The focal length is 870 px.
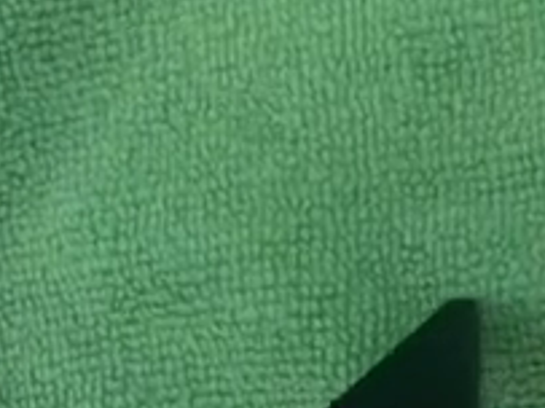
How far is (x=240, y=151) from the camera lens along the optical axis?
12.1cm

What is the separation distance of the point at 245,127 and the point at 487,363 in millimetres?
45

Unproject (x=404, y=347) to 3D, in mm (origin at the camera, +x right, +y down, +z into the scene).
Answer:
(14, 15, 90)

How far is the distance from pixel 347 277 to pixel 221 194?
0.021 metres

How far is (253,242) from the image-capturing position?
119 millimetres

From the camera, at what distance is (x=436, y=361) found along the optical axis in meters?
0.085

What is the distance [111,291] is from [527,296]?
0.183ft

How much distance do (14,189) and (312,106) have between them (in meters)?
0.043

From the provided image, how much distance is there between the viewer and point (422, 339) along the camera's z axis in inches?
3.60

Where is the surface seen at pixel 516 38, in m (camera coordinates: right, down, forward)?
(0.032, -0.022, 0.111)

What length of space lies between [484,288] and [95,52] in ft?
0.205

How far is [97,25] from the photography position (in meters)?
0.128

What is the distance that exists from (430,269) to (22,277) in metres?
0.056

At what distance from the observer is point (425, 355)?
8.7 centimetres

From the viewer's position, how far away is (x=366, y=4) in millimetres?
117

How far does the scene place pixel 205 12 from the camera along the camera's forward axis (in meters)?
0.124

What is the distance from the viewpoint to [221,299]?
0.120m

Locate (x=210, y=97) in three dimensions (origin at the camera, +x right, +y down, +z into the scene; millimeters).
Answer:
(-8, -14, 123)
